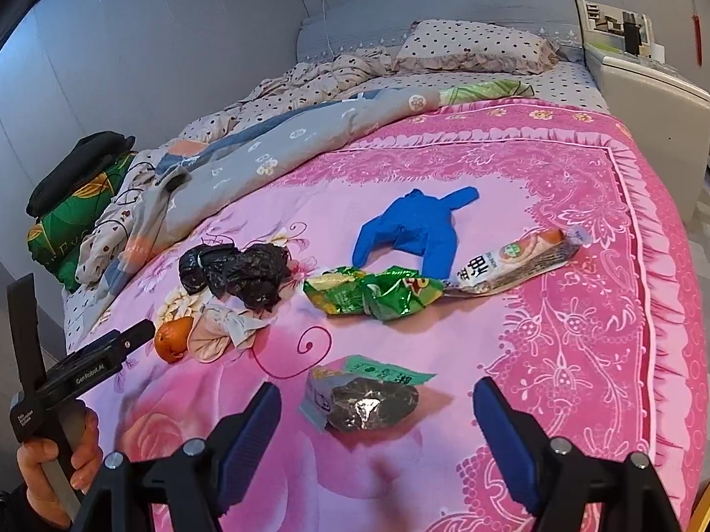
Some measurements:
Q1. If y counts upward from the bottom of the image, does max(y of the green snack wrapper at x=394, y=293, y of the torn foil packet at x=355, y=392) equal the y of the green snack wrapper? Return JSON.
A1. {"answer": "yes"}

Q2. With one ping from a sonar on the camera, would it pick up the echo off the torn foil packet at x=355, y=392 before the one off the blue glove? Return JSON.
A2. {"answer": "yes"}

Q3. Were the photo printed and hung upside down on a wall, which of the green snack wrapper or the torn foil packet at x=355, y=392 would be seen nearer the ceiling? Return JSON.
A3. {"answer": "the torn foil packet"}

Q4. Is the claim 'the torn foil packet at x=355, y=392 is nearer the camera than the blue glove' false? Return JSON.
A4. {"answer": "no"}

